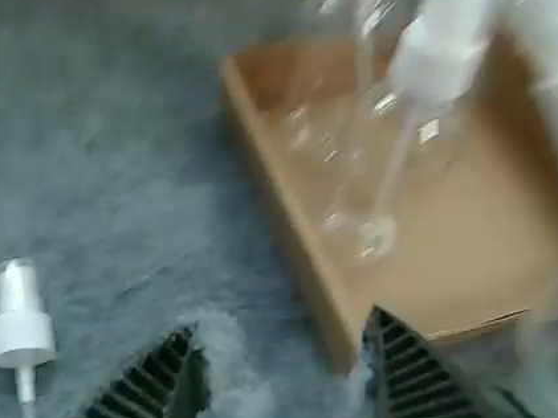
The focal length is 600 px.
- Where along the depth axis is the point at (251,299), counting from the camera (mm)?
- It's about 265 millimeters away.
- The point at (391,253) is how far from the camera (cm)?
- Depth: 28.3 centimeters.
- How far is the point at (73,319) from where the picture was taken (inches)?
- Approximately 9.9 inches.
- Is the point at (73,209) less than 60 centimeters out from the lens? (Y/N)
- Y
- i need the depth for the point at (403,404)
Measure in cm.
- The depth is 9.9 centimeters.
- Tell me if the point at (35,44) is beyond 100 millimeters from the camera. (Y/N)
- Y
